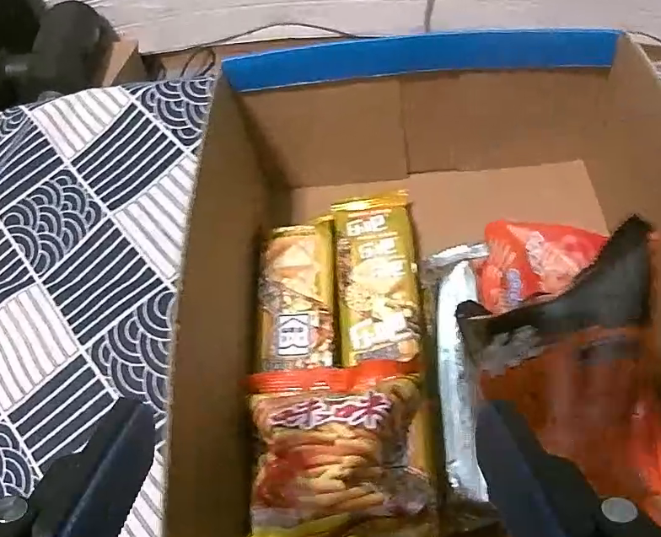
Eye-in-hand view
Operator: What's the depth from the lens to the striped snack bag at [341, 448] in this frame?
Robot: 0.173 metres.
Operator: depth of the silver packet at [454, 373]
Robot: 0.237 metres.
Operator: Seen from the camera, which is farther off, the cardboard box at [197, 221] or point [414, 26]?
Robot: Point [414, 26].
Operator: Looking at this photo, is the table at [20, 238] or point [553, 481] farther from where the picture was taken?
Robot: The table at [20, 238].
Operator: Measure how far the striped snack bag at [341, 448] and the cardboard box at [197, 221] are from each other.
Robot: 0.106 metres.
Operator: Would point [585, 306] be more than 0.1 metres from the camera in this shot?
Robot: Yes.
